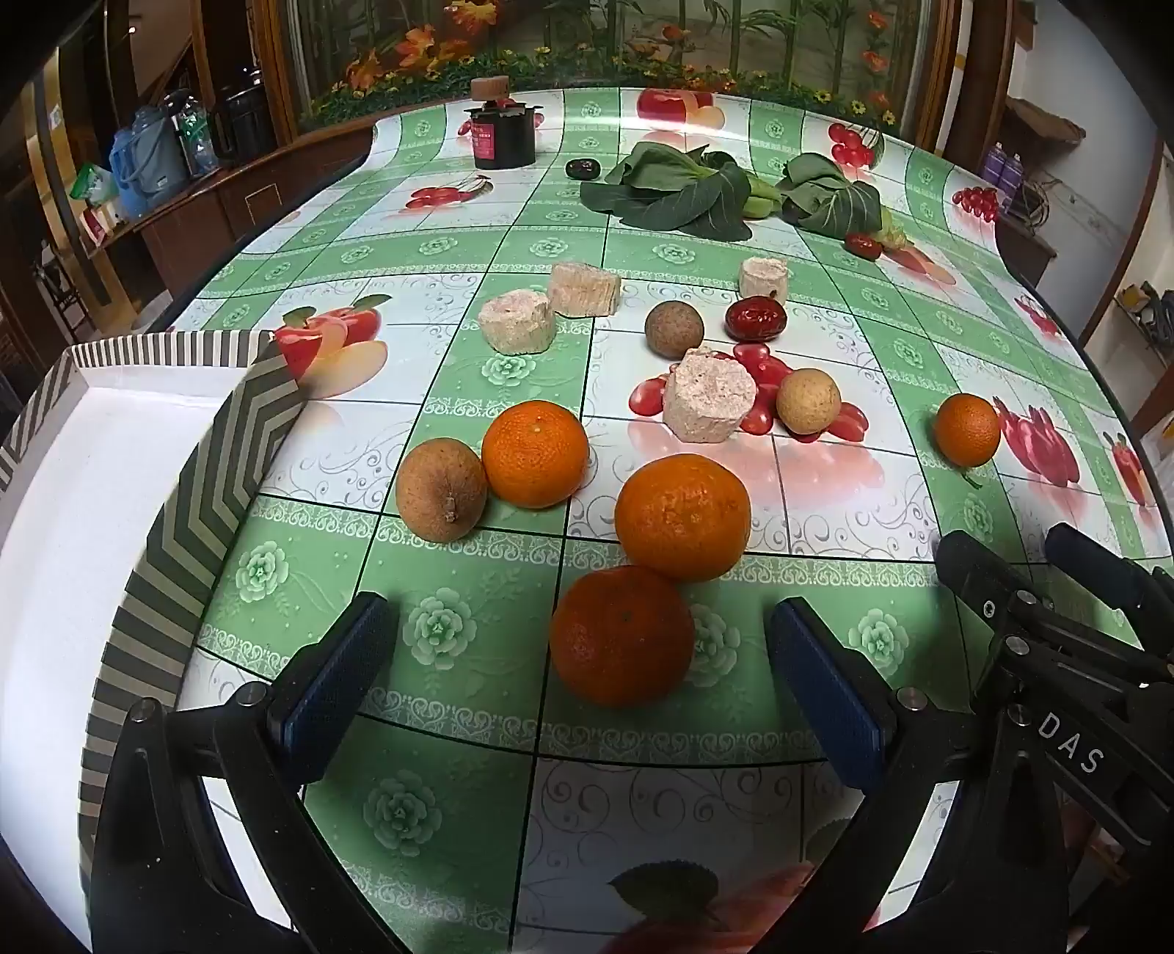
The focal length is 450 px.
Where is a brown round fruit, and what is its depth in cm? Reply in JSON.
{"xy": [442, 485], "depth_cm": 11.0}
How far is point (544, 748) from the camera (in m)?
0.094
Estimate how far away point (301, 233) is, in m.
0.272
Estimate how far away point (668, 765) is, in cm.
9.1
